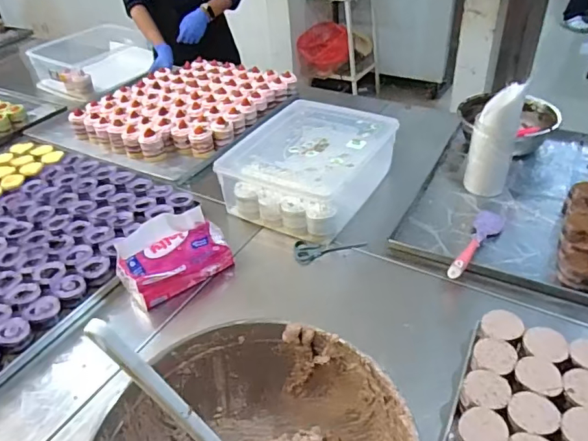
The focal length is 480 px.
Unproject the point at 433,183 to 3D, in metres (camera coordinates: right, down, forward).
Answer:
(0.319, -0.084, 1.109)

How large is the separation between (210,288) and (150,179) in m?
0.356

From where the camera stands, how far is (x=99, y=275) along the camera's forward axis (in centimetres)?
89.4

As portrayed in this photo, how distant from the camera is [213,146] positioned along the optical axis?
4.215 feet

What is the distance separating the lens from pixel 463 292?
855 mm

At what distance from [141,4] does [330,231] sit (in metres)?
1.225

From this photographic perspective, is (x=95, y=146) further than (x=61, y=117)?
No

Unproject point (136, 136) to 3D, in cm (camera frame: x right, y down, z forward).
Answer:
(-40.8, -21.8, 125.3)

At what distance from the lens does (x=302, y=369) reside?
624 millimetres

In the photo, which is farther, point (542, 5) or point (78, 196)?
point (542, 5)

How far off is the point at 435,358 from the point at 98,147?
1038 millimetres

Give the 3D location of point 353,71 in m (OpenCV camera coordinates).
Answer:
(0.343, -0.861, 2.796)

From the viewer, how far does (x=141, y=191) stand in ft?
3.547

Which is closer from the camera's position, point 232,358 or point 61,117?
point 232,358

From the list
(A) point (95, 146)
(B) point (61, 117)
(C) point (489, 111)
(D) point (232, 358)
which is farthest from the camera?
(B) point (61, 117)

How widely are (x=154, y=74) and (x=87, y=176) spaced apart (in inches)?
22.87

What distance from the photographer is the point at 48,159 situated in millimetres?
1212

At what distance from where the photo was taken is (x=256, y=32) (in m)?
2.720

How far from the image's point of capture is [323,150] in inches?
40.47

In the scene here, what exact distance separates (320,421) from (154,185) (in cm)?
68.2

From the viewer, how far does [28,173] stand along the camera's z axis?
3.853 feet

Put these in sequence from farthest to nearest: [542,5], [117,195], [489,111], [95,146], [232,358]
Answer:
[542,5], [95,146], [117,195], [489,111], [232,358]

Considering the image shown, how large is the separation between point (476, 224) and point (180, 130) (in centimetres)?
77.0
